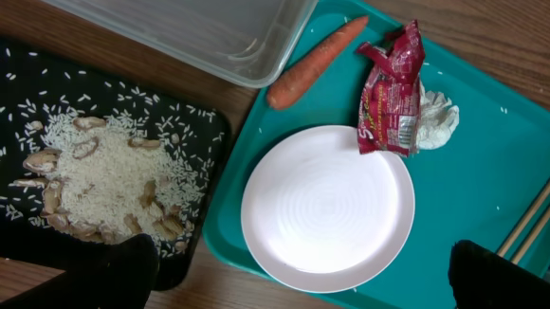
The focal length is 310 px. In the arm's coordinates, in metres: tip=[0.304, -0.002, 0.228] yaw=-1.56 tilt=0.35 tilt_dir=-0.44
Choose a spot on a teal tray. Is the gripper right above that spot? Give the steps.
Teal tray: pixel (481, 176)
Going straight down, the gripper lands at: (268, 142)
Gap right in the picture ≈ 0.255 m
Gap up in the picture ≈ -0.045 m
Picture right, in the arm's axes = (cos(yaw), sin(yaw)) = (cos(-1.56), sin(-1.56)) = (0.011, -1.000)
Picture up, in the arm's axes = (-sin(yaw), cos(yaw)) = (1.000, 0.011)
Move = gap right · picture right + gap up · picture up = 0.255 · (0.011, -1.000) + (-0.045) · (1.000, 0.011) = (-0.042, -0.255) m
Target = tip + move = (0.304, -0.002) + (-0.042, -0.255) = (0.262, -0.257) m
Length of the move = √((-0.042)² + (-0.255)²) = 0.258 m
Lined up (within 0.02 m)? 0.258 ≥ 0.02, so no
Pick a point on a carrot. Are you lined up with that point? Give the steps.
Carrot: pixel (296, 81)
Going straight down, the gripper lands at: (268, 142)
Gap right in the picture ≈ 0.026 m
Gap up in the picture ≈ 0.064 m
Picture right, in the arm's axes = (cos(yaw), sin(yaw)) = (cos(-1.56), sin(-1.56)) = (0.011, -1.000)
Picture up, in the arm's axes = (-sin(yaw), cos(yaw)) = (1.000, 0.011)
Move = gap right · picture right + gap up · picture up = 0.026 · (0.011, -1.000) + 0.064 · (1.000, 0.011) = (0.064, -0.025) m
Target = tip + move = (0.304, -0.002) + (0.064, -0.025) = (0.368, -0.027) m
Length of the move = √(0.064² + (-0.025)²) = 0.069 m
Lined up (within 0.02 m)? 0.069 ≥ 0.02, so no
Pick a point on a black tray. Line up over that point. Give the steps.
Black tray: pixel (32, 245)
Going straight down, the gripper lands at: (268, 142)
Gap right in the picture ≈ -0.232 m
Gap up in the picture ≈ -0.098 m
Picture right, in the arm's axes = (cos(yaw), sin(yaw)) = (cos(-1.56), sin(-1.56)) = (0.011, -1.000)
Picture up, in the arm's axes = (-sin(yaw), cos(yaw)) = (1.000, 0.011)
Move = gap right · picture right + gap up · picture up = -0.232 · (0.011, -1.000) + (-0.098) · (1.000, 0.011) = (-0.101, 0.231) m
Target = tip + move = (0.304, -0.002) + (-0.101, 0.231) = (0.203, 0.229) m
Length of the move = √((-0.101)² + 0.231²) = 0.252 m
Lined up to begin with (within 0.02 m)? 0.252 ≥ 0.02, so no
